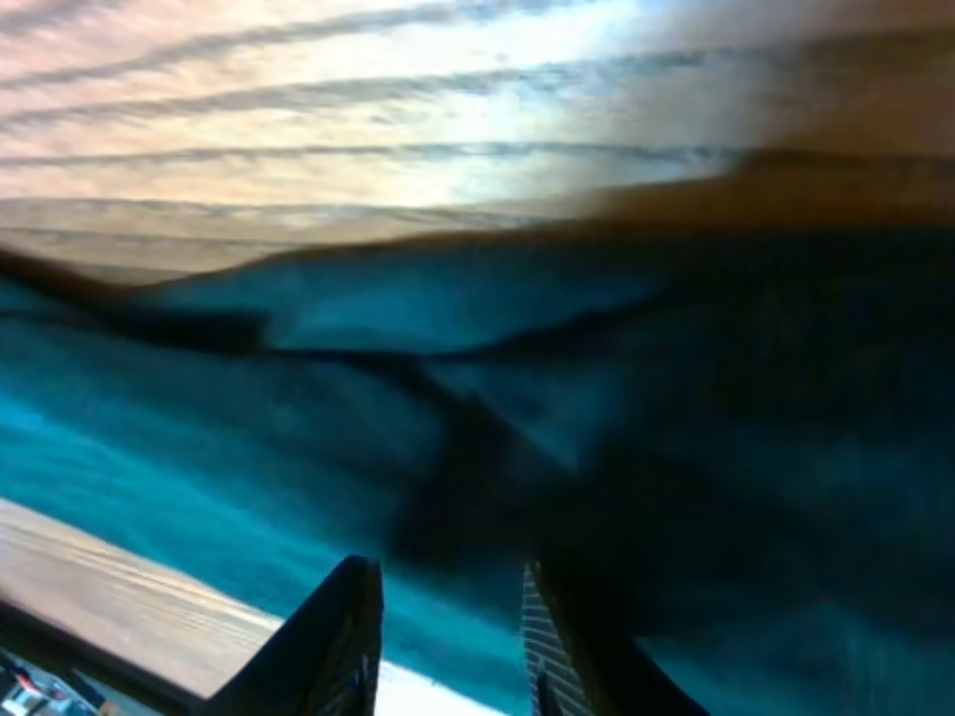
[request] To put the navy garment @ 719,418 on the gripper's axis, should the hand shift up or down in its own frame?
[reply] You'd move up.
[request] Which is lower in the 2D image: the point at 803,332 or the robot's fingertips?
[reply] In the 2D image, the robot's fingertips appear lower than the point at 803,332.
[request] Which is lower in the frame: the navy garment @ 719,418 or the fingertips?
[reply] The fingertips are lower in the frame.
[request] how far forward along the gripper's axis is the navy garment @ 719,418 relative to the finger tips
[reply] About 1.1 centimetres along the axis.
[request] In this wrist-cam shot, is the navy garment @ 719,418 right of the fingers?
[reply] Yes
